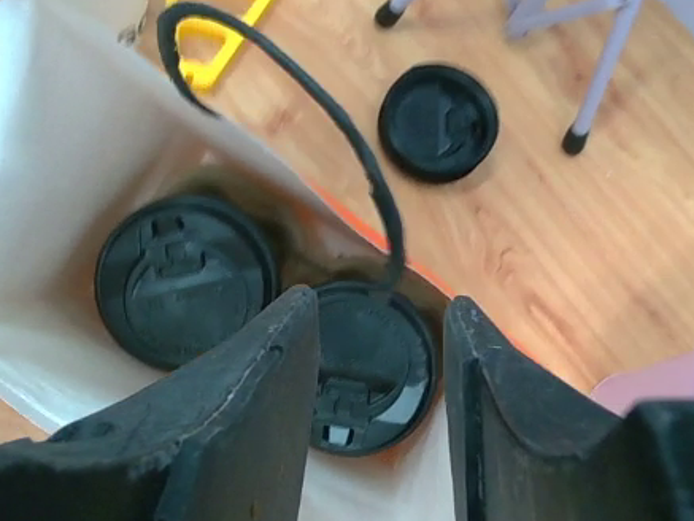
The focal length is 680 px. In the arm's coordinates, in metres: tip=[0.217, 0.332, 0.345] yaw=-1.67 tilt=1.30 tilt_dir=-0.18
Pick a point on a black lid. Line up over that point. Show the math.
Black lid: at (377, 347)
Going straight down, the gripper lands at: (266, 448)
Gap right in the picture ≈ 0.039 m
Gap up in the picture ≈ 0.034 m
Picture right, in the arm's axes = (cos(yaw), sin(yaw)) = (cos(-1.67), sin(-1.67)) = (-0.099, -0.995)
Picture up, in the arm's axes = (-sin(yaw), cos(yaw)) = (0.995, -0.099)
Move = gap right × picture right + gap up × picture up = 0.039 × (-0.099, -0.995) + 0.034 × (0.995, -0.099) = (0.030, -0.042) m
New position = tip + move = (0.217, 0.332) + (0.030, -0.042) = (0.247, 0.290) m
Length of the move = √(0.030² + (-0.042)²) = 0.052 m
Lined up to begin with (within 0.02 m)? 0.052 ≥ 0.02, so no
